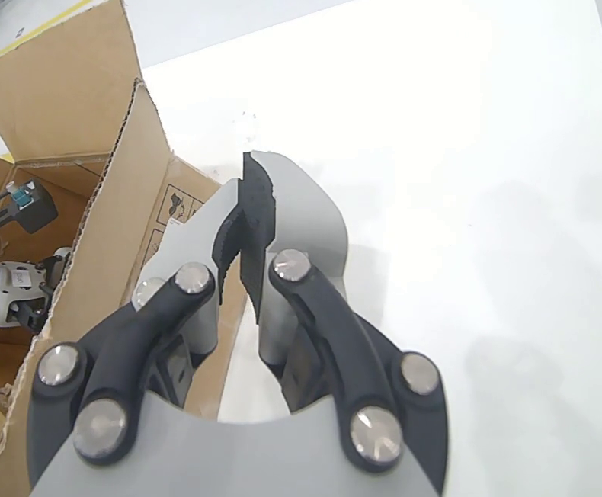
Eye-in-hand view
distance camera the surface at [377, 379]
Around 7.2 centimetres
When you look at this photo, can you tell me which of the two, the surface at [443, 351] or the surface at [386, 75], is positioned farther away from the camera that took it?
The surface at [386, 75]
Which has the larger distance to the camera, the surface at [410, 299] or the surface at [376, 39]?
The surface at [376, 39]
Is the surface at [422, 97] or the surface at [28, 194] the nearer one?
The surface at [28, 194]
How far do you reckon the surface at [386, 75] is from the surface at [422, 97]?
Around 5.5 centimetres
